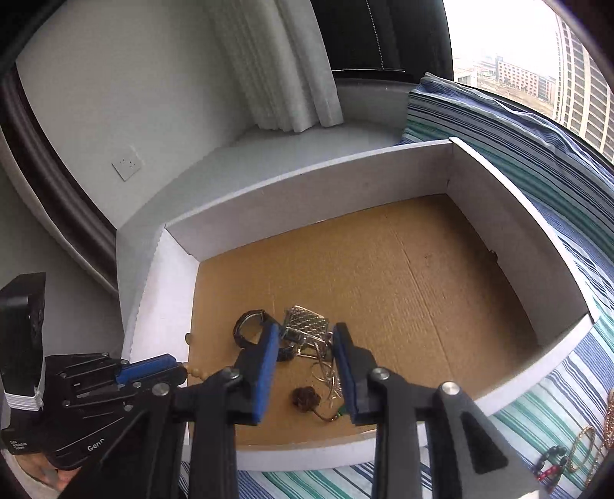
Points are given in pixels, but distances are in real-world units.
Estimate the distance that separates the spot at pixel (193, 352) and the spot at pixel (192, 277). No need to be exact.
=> 0.13 m.
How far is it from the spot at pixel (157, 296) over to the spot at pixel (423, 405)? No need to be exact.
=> 0.31 m.
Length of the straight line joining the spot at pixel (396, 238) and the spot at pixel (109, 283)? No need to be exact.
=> 0.78 m.
